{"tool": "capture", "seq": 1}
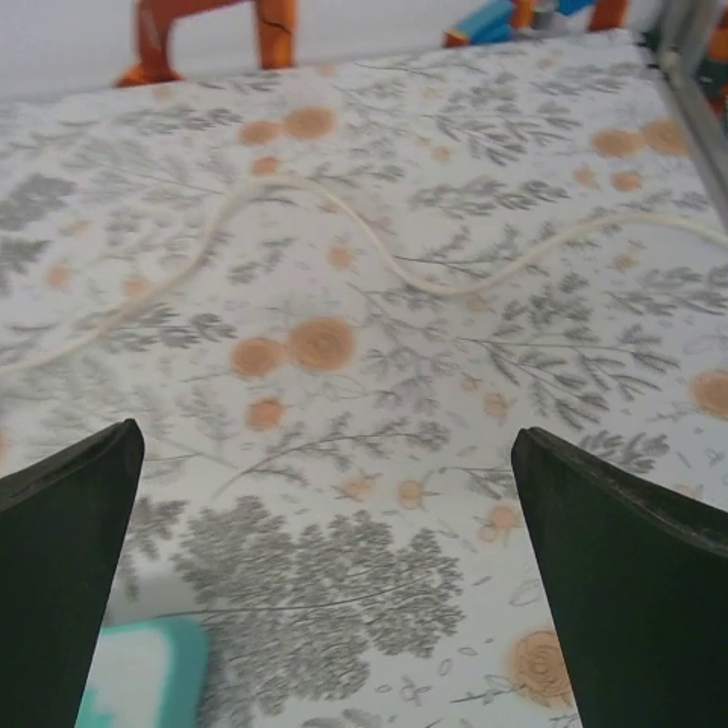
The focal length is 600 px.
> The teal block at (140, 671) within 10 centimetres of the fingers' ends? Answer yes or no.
No.
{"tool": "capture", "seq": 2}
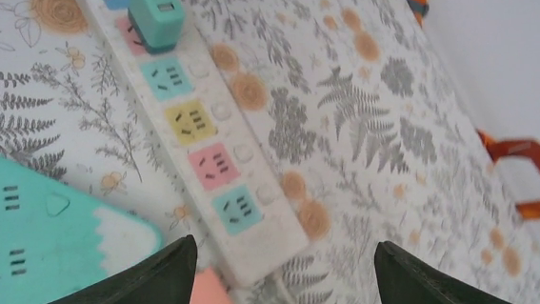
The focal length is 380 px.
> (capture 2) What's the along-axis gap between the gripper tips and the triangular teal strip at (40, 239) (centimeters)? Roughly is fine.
About 5 centimetres.
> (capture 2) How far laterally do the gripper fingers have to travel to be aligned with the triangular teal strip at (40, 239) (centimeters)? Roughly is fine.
Left 16 centimetres.
